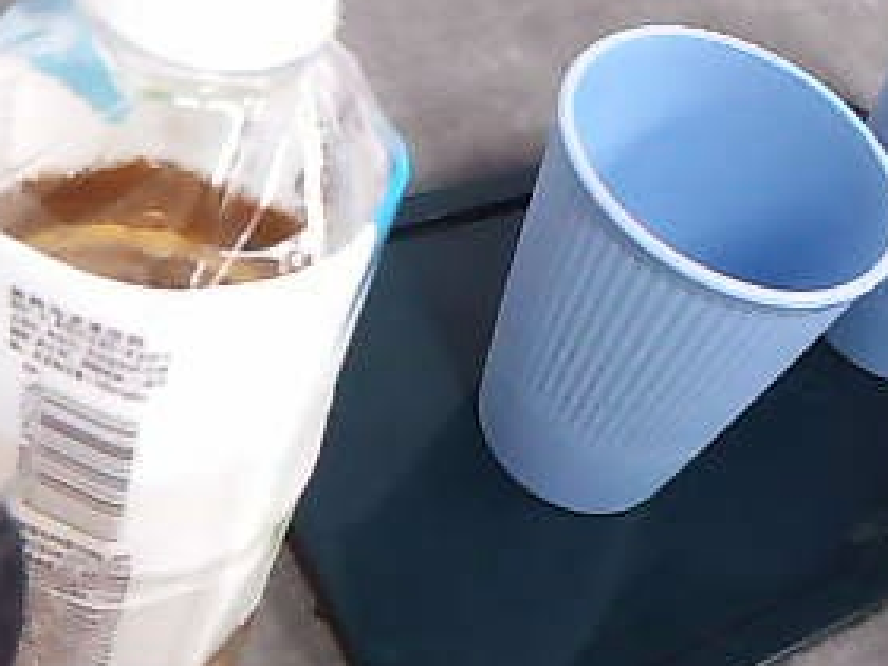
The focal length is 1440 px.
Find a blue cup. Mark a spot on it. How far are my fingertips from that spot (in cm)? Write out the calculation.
Where the fingertips would meet: at (559, 542), depth ≈ 12.3 cm
Blue cup: at (718, 207), depth ≈ 37.0 cm
Ahead = object depth − fingertip depth = 37.0 − 12.3 = 24.7 cm
Right of the fingertips ≈ 4.3 cm
Down from the fingertips ≈ -2.7 cm
Distance = √(ahead² + right² + down²) = √(24.7² + 4.3² + (-2.7)²) = 25.2 cm
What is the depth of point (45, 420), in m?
0.194
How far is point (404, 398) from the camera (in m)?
0.382
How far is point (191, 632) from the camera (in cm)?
24.2
